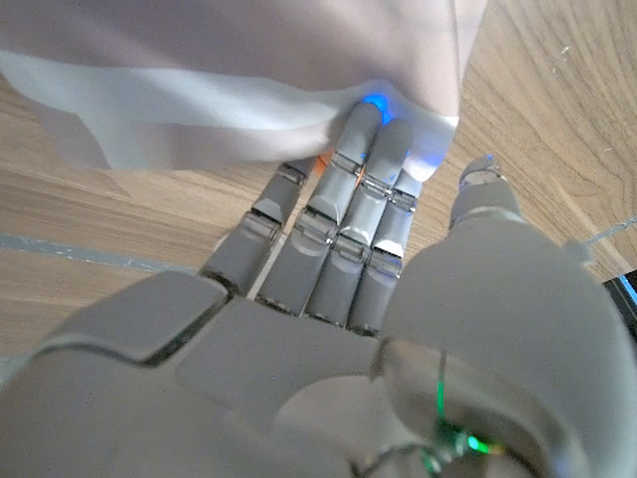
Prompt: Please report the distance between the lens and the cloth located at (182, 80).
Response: around 5.2 inches

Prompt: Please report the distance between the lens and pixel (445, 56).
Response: around 4.6 inches

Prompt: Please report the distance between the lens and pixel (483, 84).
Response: around 6.3 inches

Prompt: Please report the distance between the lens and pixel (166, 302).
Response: around 2.8 inches

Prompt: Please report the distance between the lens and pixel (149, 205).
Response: around 8.2 inches

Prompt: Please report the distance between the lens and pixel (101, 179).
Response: around 7.4 inches

